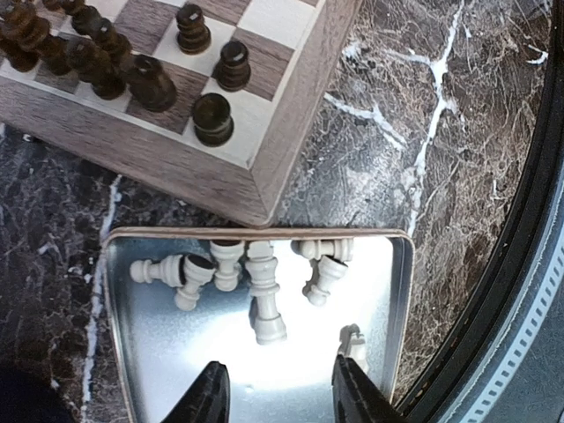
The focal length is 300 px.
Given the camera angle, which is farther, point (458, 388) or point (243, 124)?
point (458, 388)

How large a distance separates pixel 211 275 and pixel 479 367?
0.23 m

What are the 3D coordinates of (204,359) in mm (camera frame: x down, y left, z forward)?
(83, 40, 155)

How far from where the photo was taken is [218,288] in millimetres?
146

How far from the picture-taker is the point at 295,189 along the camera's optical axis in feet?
0.53

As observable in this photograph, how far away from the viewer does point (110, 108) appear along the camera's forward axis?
11.9 centimetres

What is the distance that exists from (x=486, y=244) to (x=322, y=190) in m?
0.14

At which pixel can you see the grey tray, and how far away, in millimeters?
(175, 361), 153 millimeters

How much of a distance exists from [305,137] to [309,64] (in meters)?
0.04

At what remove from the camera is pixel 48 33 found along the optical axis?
8.7cm

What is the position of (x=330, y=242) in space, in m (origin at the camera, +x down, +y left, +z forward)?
(0.015, -0.029, 0.153)

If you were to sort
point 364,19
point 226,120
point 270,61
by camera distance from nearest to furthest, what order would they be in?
point 226,120 → point 270,61 → point 364,19

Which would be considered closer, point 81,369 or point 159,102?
point 159,102

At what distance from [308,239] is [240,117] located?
2.60 inches

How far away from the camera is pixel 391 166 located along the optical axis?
16.8 cm

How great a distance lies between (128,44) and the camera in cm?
11.5

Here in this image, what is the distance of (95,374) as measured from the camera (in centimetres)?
14.7

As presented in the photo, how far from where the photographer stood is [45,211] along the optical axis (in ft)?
0.45
